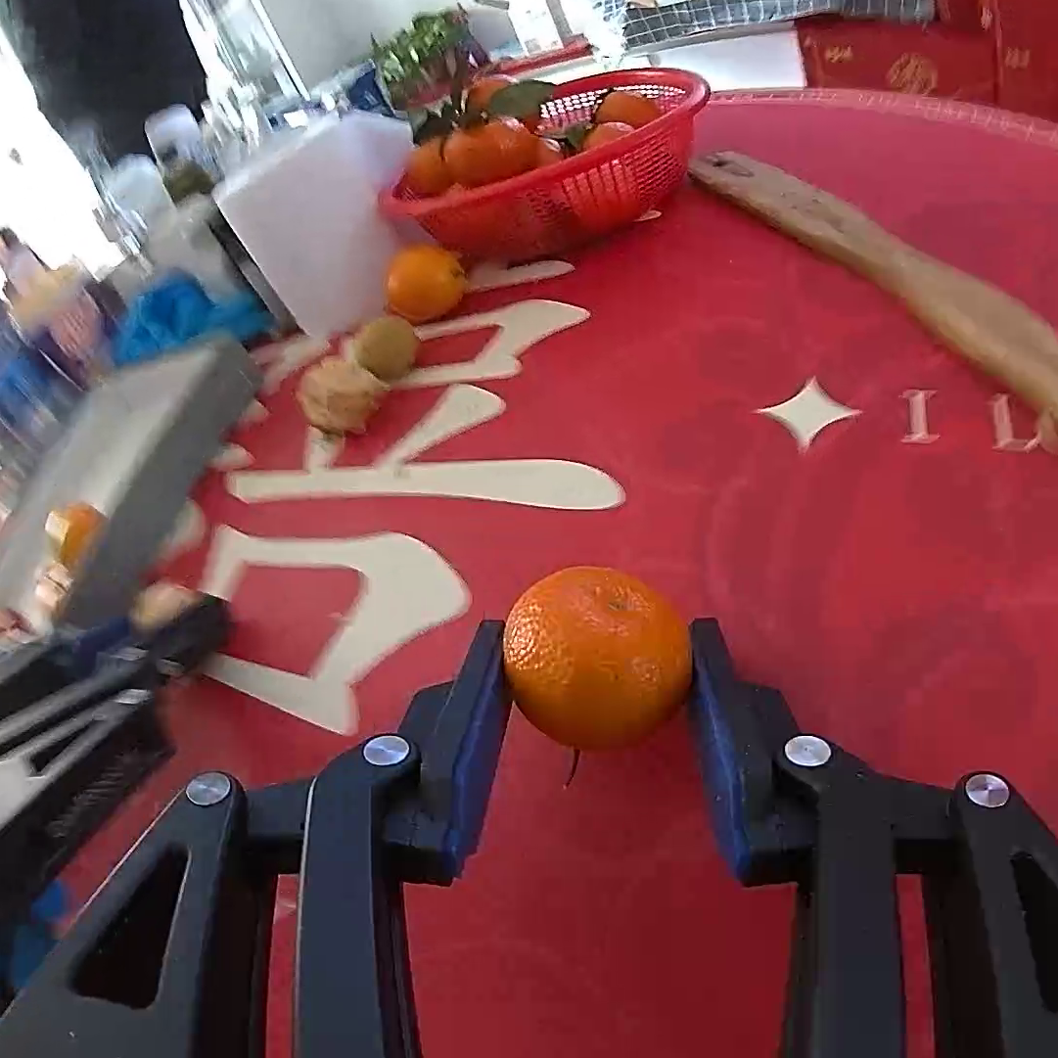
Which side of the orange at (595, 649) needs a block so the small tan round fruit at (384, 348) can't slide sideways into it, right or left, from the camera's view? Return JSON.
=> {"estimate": "left"}
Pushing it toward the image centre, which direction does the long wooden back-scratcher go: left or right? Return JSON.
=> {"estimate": "left"}
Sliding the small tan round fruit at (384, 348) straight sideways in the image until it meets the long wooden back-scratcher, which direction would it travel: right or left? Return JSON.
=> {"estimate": "right"}
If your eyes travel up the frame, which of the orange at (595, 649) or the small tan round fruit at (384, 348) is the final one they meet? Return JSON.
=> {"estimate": "the small tan round fruit"}
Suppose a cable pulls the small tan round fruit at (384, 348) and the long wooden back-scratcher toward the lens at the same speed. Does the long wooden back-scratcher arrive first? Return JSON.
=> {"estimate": "yes"}
